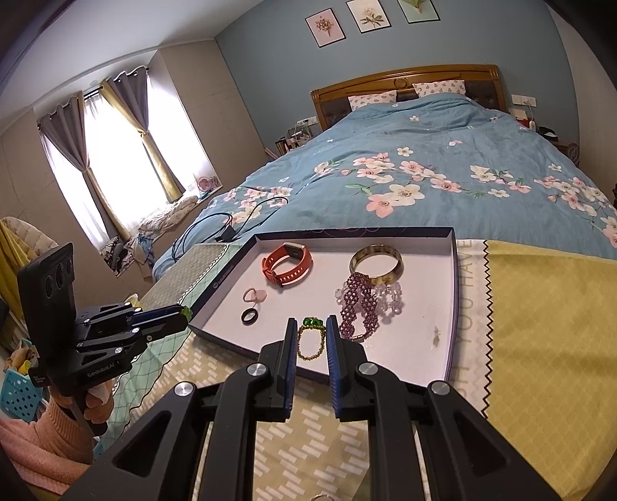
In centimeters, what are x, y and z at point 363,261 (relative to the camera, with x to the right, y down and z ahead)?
(6.4, -0.7, 28.1)

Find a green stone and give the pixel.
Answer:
(311, 341)

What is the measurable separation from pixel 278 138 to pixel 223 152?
70.5cm

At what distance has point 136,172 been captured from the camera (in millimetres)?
1832

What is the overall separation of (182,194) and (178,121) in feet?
2.77

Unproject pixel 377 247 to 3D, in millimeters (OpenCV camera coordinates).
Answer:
(83, -23, 282)

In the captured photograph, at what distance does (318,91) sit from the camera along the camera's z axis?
186.7cm

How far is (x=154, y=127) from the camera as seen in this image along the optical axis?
1798mm

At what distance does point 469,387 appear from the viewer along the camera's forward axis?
13.2 centimetres

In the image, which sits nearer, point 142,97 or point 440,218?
point 440,218

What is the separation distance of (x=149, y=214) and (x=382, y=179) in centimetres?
243.6

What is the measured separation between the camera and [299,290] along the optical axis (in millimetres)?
283

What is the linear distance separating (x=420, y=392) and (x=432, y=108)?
183.7 cm

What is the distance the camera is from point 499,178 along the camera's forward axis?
0.49 metres

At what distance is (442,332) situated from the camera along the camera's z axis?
0.18 meters

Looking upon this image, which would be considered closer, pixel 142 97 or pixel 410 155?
pixel 410 155

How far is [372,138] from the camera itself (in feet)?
3.01

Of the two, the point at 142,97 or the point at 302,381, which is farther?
the point at 142,97
